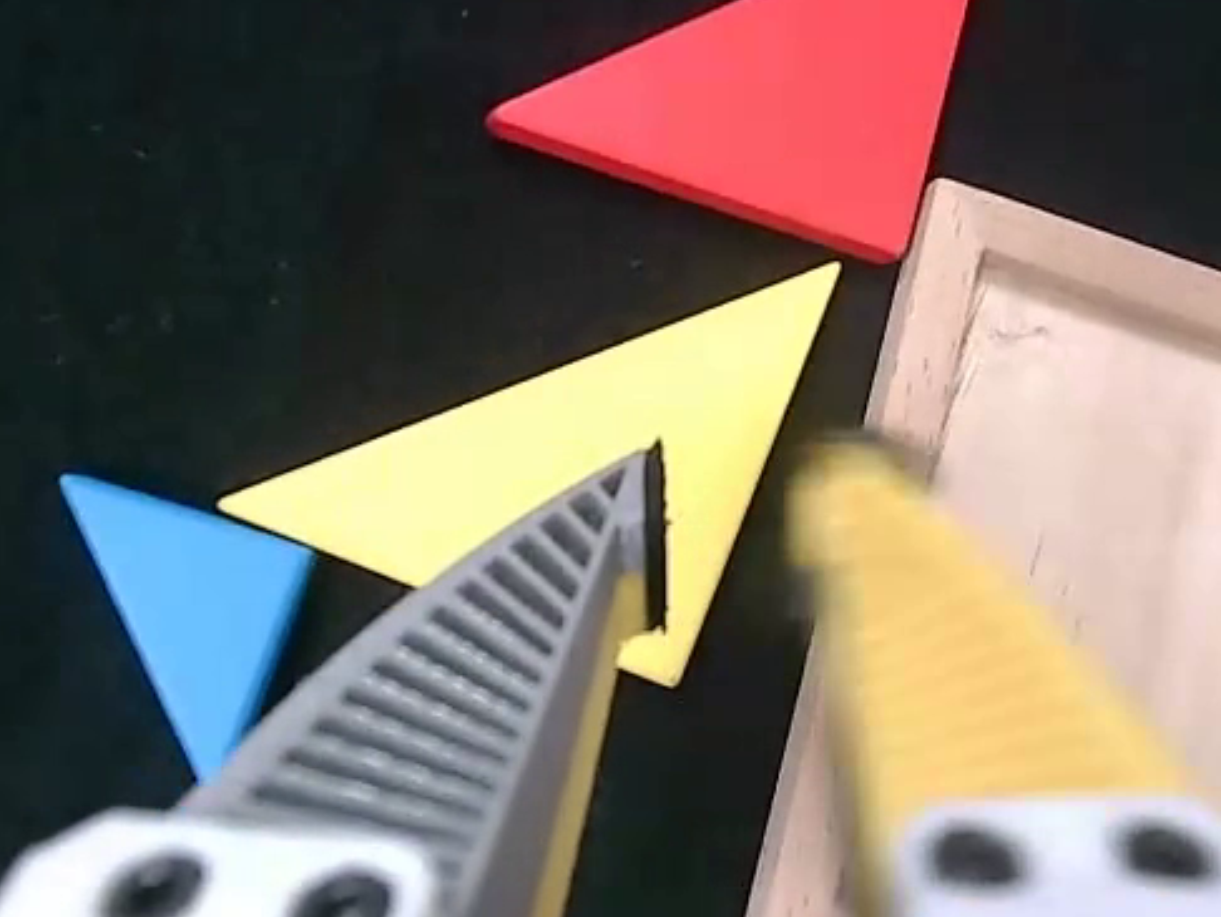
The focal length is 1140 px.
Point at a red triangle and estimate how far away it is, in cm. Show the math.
Location: (785, 109)
Endpoints: (736, 2), (847, 250)
Span in pixels = sqrt((847 - 736)^2 + (250 - 2)^2) = 272 px
True span: about 4.2 cm
Distance from the camera = focal length * true span / span in pixels = 1140 * 4.2 / 272 = 17.6 cm
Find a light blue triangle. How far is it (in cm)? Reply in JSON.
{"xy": [204, 589], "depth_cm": 15.1}
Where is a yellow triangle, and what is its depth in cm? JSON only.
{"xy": [405, 501], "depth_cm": 15.8}
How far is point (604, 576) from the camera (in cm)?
10.8
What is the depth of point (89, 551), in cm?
15.6
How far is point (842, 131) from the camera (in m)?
0.18
